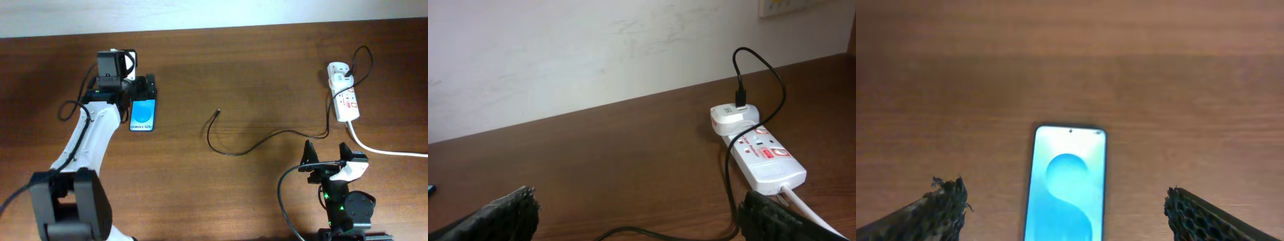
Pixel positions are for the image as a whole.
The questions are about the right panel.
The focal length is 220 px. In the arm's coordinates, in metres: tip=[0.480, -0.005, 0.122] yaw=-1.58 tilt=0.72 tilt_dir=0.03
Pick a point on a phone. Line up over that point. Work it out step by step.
Phone: pixel (1067, 181)
Going straight down, the gripper lands at: (1073, 187)
Offset right in the picture ~ -0.007 m
Offset up in the picture ~ 0.006 m
Picture right, in the arm's axes = (cos(yaw), sin(yaw)) = (cos(-1.58), sin(-1.58)) = (-0.009, -1.000)
Picture up, in the arm's axes = (-sin(yaw), cos(yaw)) = (1.000, -0.009)
Move = offset right * picture right + offset up * picture up = -0.007 * (-0.009, -1.000) + 0.006 * (1.000, -0.009) = (0.006, 0.007) m
Goal = tip + move = (0.480, -0.005) + (0.006, 0.007) = (0.486, 0.002) m
Distance to move = sqrt(0.006**2 + 0.007**2) = 0.009 m
Already lined up (within 0.02 m)? 0.009 < 0.02, so yes
